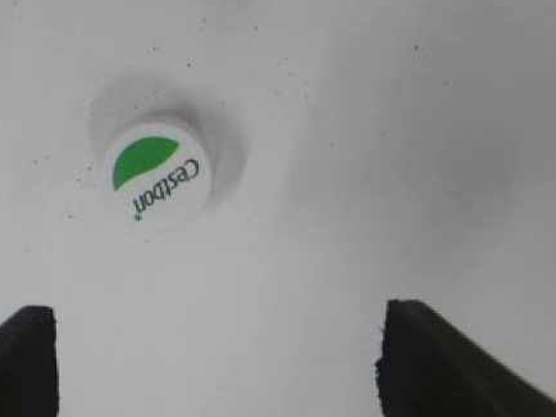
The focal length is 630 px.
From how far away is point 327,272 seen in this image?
0.586 feet

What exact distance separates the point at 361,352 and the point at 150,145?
3.51 inches

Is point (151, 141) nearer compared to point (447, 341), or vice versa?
point (447, 341)

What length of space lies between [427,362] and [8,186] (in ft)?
0.386

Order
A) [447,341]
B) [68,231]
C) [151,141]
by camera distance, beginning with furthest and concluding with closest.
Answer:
1. [68,231]
2. [151,141]
3. [447,341]

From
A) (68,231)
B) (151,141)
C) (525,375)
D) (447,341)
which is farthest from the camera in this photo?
(525,375)

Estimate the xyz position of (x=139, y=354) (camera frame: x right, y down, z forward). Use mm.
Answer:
(-41, 43, 182)

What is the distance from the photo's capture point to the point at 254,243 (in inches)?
6.85

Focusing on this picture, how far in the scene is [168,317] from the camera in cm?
17.9

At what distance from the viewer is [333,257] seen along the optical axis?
0.582ft

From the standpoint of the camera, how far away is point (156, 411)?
18.8cm

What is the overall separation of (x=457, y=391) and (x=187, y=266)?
0.098 m

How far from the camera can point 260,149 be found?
0.545 feet

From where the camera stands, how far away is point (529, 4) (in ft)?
0.529

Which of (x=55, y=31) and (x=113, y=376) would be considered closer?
(x=55, y=31)

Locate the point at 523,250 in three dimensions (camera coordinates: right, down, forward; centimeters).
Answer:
(6.8, 1.2, 18.2)

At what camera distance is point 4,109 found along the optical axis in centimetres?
15.7

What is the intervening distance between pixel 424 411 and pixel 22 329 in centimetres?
6.6

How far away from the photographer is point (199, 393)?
187 mm

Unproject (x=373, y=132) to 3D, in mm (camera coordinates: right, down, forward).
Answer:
(25, -20, 167)

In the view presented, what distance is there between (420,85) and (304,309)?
69mm

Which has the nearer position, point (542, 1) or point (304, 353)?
point (542, 1)

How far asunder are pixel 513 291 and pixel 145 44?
12.2cm
